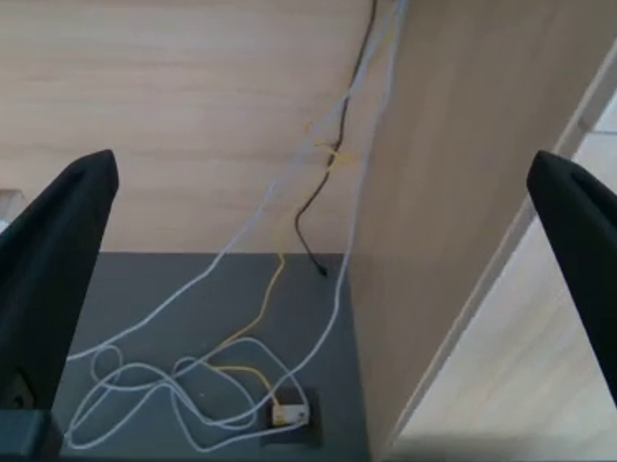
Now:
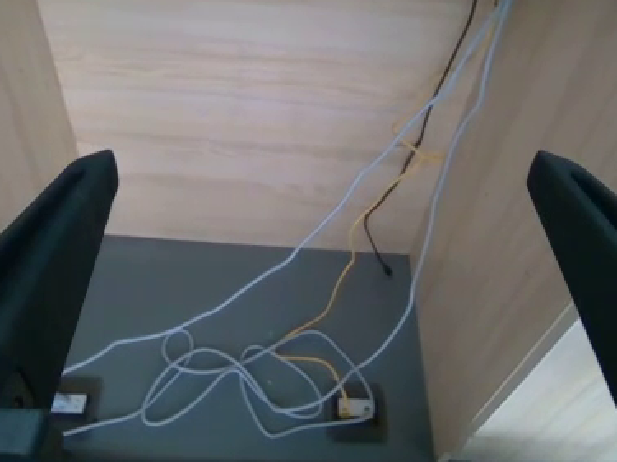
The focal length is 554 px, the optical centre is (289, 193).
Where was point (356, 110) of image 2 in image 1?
[271, 112]
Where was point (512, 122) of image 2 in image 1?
[416, 119]
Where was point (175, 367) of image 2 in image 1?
[103, 385]
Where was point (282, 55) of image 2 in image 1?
[187, 59]
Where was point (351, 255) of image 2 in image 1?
[279, 258]
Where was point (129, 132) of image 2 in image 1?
[39, 144]
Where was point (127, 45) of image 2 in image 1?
[24, 55]
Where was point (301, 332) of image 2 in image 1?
[235, 340]
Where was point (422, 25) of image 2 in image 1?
[326, 23]
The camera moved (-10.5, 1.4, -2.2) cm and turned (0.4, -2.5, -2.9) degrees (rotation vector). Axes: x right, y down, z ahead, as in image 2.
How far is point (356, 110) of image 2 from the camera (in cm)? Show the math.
Same point in image 1: (271, 112)
Lens distortion: small
With the camera's turn undone = (271, 112) rotated by (-0.4, 2.5, 2.9) degrees = (299, 116)
Disparity in x = 299 - 356 = -57 px
Pixels from centre = 299 - 289 = 10 px
Depth = (focal length * move right - pixels from centre * move ahead) / disparity = (554 * (-10.5) - 10 * (-2.2)) / (-57) = (-5817 - (-22)) / (-57) = -5795 / (-57) = 101.7 cm
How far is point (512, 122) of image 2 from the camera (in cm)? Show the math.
Same point in image 1: (416, 119)
Lens distortion: small
With the camera's turn undone = (416, 119) rotated by (-0.4, 2.5, 2.9) degrees = (445, 129)
Disparity in x = 445 - 512 = -67 px
Pixels from centre = 445 - 289 = 156 px
Depth = (focal length * move right - pixels from centre * move ahead) / disparity = (554 * (-10.5) - 156 * (-2.2)) / (-67) = (-5817 - (-343.2)) / (-67) = -5473.8 / (-67) = 81.7 cm
